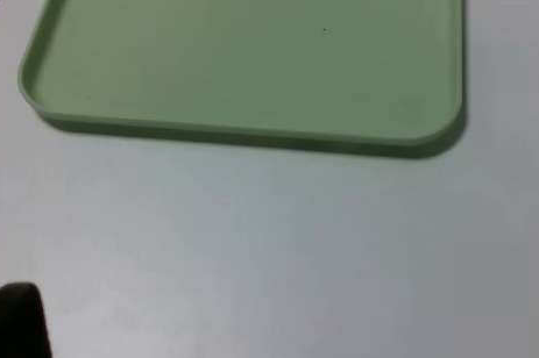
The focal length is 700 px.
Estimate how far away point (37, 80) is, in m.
0.428
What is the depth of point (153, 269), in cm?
36.9
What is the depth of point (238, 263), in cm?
37.1
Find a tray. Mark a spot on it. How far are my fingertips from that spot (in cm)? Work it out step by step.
Where the fingertips would meet: pixel (331, 325), depth ≈ 12.4 cm
Tray: pixel (248, 11), depth ≈ 45.4 cm
Forward = object depth - fingertip depth = 45.4 - 12.4 = 33.0 cm
Right of the fingertips ≈ -4.4 cm
Down from the fingertips ≈ -12.2 cm
Total distance = sqrt(forward^2 + right^2 + down^2) = sqrt(33.0^2 + (-4.4)^2 + (-12.2)^2) = 35.5 cm
